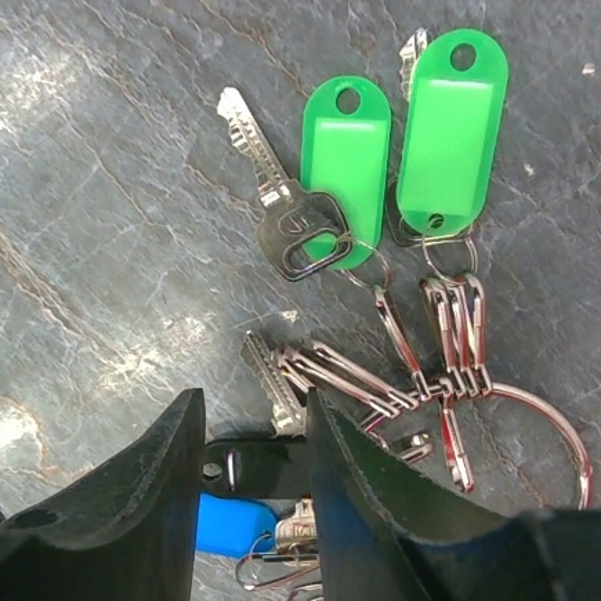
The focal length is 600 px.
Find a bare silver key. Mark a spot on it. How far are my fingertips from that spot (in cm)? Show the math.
Where the fingertips would meet: pixel (254, 403), depth ~ 14.9 cm
Bare silver key: pixel (303, 213), depth ~ 15.8 cm
Forward = object depth - fingertip depth = 15.8 - 14.9 = 0.9 cm
Right of the fingertips ~ 1.3 cm
Down from the fingertips ~ -4.9 cm
Straight-line distance = sqrt(forward**2 + right**2 + down**2) = sqrt(0.9**2 + 1.3**2 + (-4.9)**2) = 5.1 cm
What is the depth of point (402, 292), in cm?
16.6
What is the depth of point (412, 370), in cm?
17.0
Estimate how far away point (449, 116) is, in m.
0.143
